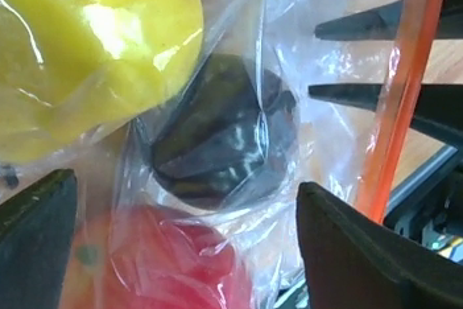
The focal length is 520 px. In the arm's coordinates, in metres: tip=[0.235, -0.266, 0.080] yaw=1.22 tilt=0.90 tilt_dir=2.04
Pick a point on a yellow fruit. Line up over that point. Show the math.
Yellow fruit: pixel (77, 5)
Going straight down, the gripper lands at: (65, 130)
Offset right in the image ≈ -0.025 m, after correcting for the viewing angle (in raw pixels, the point is right of the landing spot)
Offset up in the image ≈ 0.051 m
Image right, in the arm's axes = (cos(yaw), sin(yaw)) = (cos(1.22), sin(1.22)) = (0.344, 0.939)
Image up, in the arm's axes = (-sin(yaw), cos(yaw)) = (-0.939, 0.344)
Move = offset right * image right + offset up * image up = -0.025 * (0.344, 0.939) + 0.051 * (-0.939, 0.344) = (-0.056, -0.006) m
Target = tip + move = (0.235, -0.266) + (-0.056, -0.006) = (0.179, -0.272) m
Distance to move = sqrt((-0.056)^2 + (-0.006)^2) = 0.056 m
Lined up to begin with (within 0.02 m)? 0.056 >= 0.02, so no
